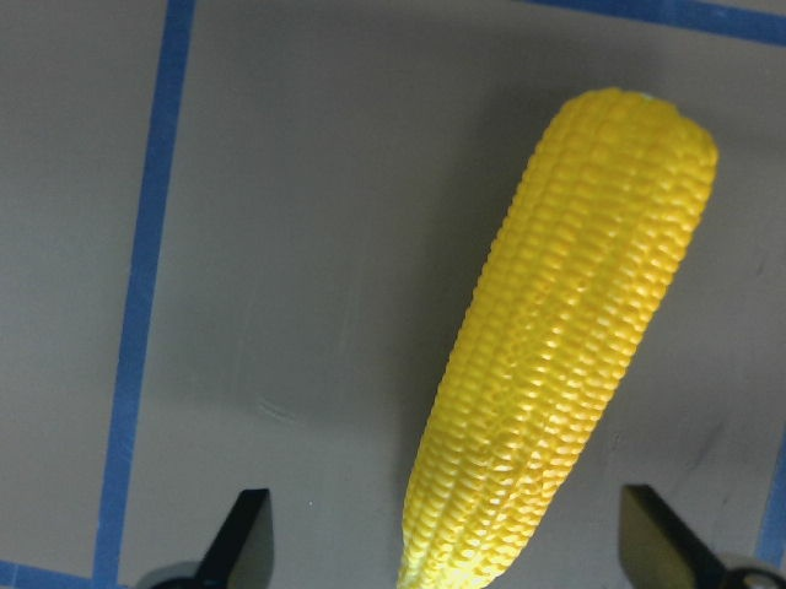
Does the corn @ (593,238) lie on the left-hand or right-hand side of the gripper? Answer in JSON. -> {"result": "right"}
